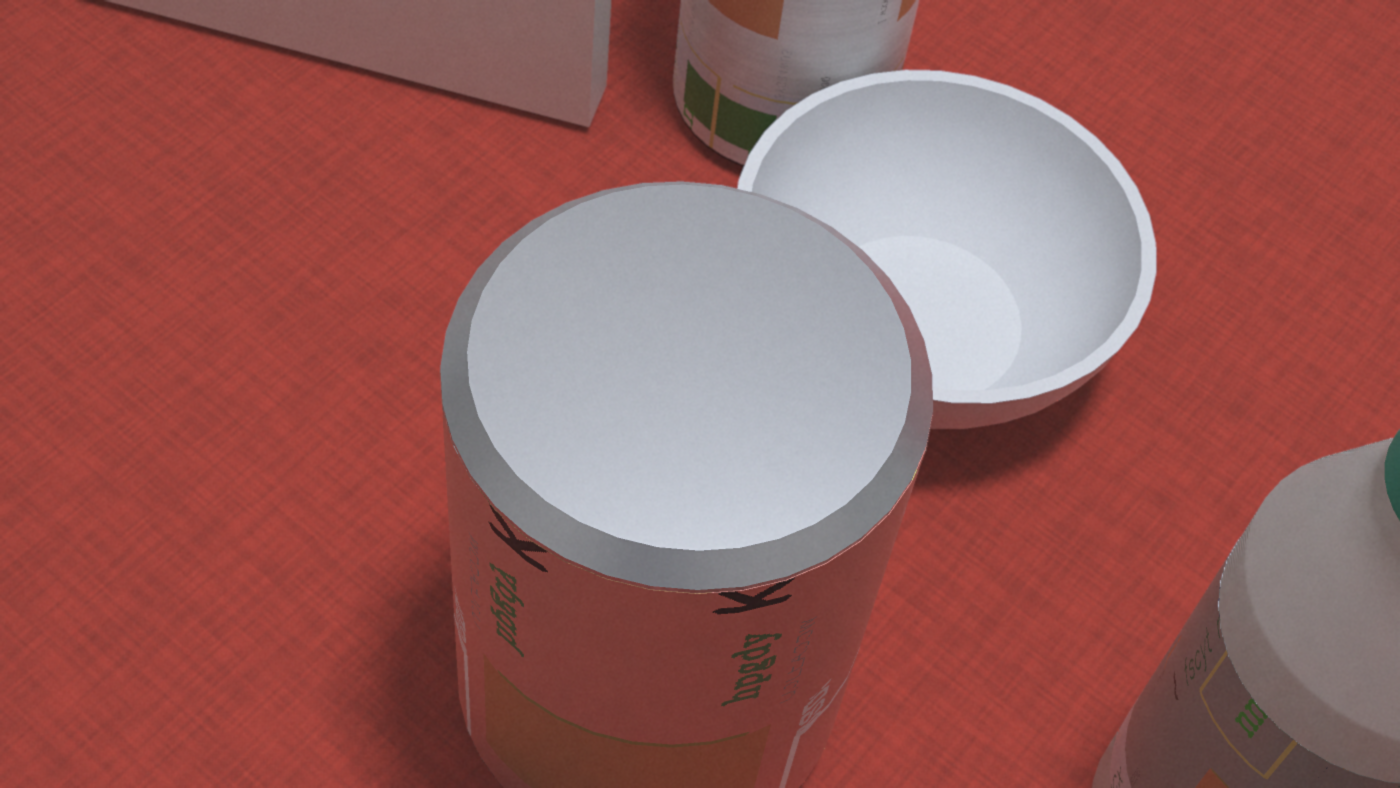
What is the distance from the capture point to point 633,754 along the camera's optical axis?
1.025ft

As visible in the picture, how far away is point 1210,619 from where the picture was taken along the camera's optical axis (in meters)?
0.30

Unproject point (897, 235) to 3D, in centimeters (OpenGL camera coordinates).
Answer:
(4.5, 3.6, -43.5)

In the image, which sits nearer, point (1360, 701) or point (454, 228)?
point (1360, 701)

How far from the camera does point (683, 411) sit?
0.907 feet

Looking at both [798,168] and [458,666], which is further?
[798,168]

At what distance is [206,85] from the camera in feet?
1.48

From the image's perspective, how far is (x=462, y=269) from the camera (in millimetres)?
425

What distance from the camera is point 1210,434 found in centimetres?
41.6

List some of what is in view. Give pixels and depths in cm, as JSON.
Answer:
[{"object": "can", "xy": [672, 486], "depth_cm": 26.9}]

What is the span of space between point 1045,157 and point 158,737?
223 mm

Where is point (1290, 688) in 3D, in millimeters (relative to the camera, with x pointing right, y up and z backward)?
(87, -43, -281)

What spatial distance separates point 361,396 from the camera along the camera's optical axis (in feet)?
1.33

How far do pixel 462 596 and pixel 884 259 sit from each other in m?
0.16

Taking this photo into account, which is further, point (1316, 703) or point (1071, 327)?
point (1071, 327)

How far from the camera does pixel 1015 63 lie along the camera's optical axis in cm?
47.5

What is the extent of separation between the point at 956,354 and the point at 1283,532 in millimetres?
141

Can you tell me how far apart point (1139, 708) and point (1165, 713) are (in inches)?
0.73
